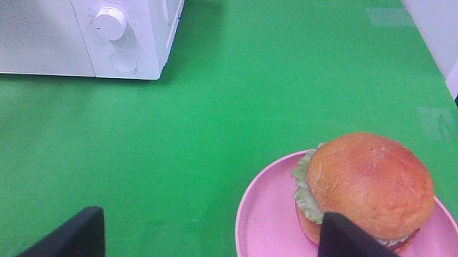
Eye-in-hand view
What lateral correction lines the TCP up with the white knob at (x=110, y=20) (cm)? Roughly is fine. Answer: Left: 11 cm.
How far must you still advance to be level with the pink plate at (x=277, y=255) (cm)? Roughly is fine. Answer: 20 cm.
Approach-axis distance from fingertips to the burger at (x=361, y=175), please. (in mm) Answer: 171 mm.
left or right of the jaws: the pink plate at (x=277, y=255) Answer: Right.
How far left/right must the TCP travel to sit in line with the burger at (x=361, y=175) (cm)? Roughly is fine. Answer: Right: 12 cm.
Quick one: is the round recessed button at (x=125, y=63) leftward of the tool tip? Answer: Yes.
